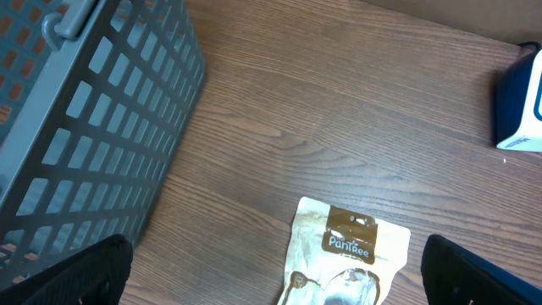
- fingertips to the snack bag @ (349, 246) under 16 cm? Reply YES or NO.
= NO.
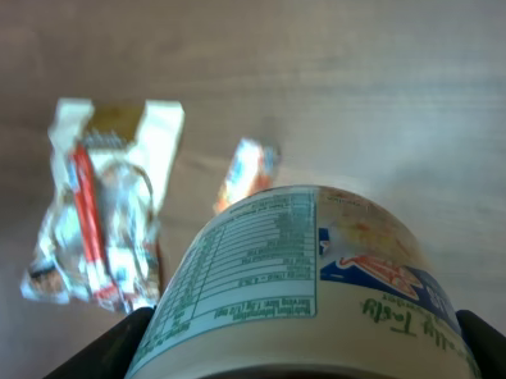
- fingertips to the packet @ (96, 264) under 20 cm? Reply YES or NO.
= NO.
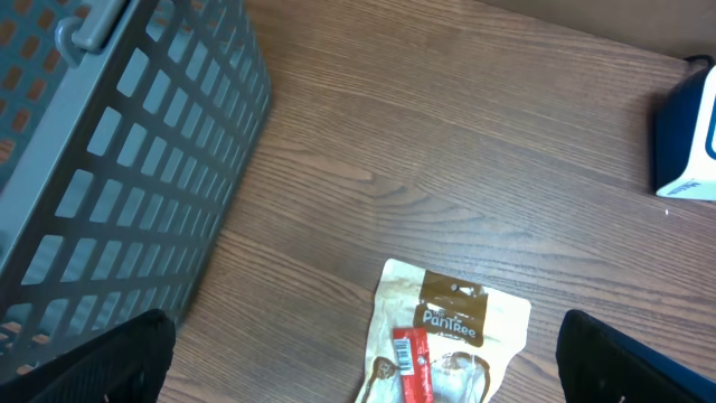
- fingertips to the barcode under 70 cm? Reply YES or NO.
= YES.
